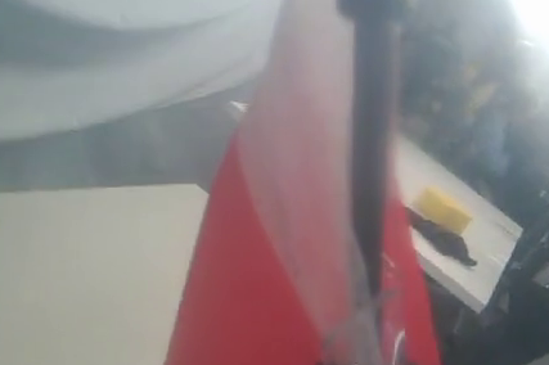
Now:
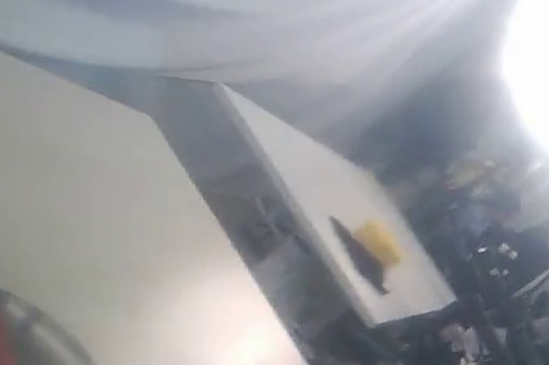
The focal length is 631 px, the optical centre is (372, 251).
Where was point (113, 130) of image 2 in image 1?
[170, 222]
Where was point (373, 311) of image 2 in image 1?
[473, 290]
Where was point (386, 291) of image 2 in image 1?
[474, 261]
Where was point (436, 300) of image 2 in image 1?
[511, 242]
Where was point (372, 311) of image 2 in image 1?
[472, 291]
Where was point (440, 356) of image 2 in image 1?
[539, 302]
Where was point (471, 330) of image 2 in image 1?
out of view
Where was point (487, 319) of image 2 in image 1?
out of view
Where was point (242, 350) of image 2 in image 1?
out of view
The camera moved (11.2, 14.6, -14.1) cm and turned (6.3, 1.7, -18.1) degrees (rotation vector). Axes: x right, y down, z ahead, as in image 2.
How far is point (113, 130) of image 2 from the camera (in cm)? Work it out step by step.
Same point in image 1: (170, 222)
Lens distortion: small
Corrected for the turn = (170, 222) rotated by (-6.3, -1.7, 18.1) degrees = (159, 226)
Shift in y = 226 - 130 = 96 px
Pixels from centre = 226 - 251 = -25 px
Depth = (focal length * move down - pixels from centre * move ahead) / shift = (631 * 14.6 - (-25) * (-14.1)) / 96 = (9212.6 - 352.5) / 96 = 8860.1 / 96 = 92.3 cm
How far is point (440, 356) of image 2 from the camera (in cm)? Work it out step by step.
Same point in image 1: (539, 302)
Lens distortion: small
Corrected for the turn = (539, 302) rotated by (-6.3, -1.7, 18.1) degrees = (487, 418)
Shift in y = 418 - 356 = 62 px
Pixels from centre = 418 - 251 = 167 px
Depth = (focal length * move down - pixels from centre * move ahead) / shift = (631 * 14.6 - 167 * (-14.1)) / 62 = (9212.6 - (-2354.7)) / 62 = 11567.3 / 62 = 186.6 cm
